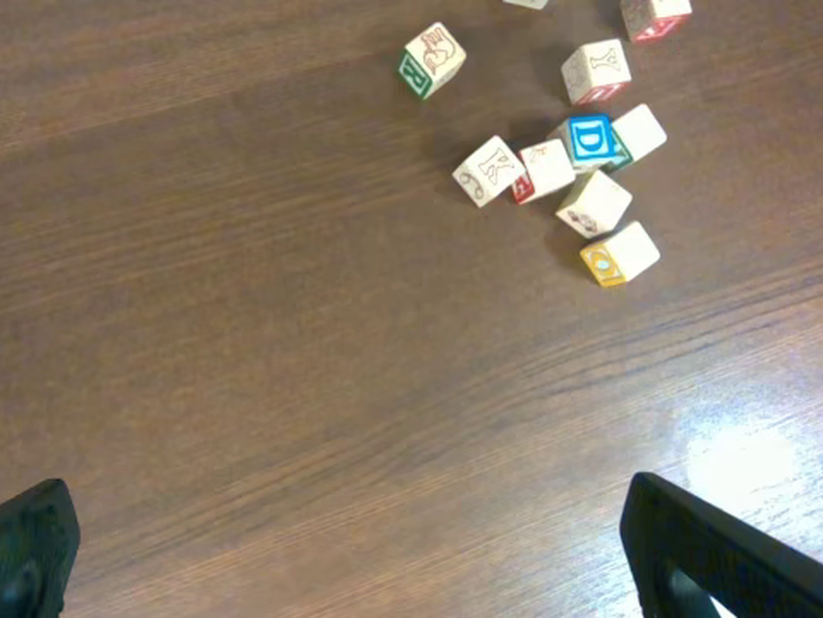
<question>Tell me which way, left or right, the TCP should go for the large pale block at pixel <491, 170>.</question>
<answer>right</answer>
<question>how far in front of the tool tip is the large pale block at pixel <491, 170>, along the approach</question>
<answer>11.4 inches</answer>
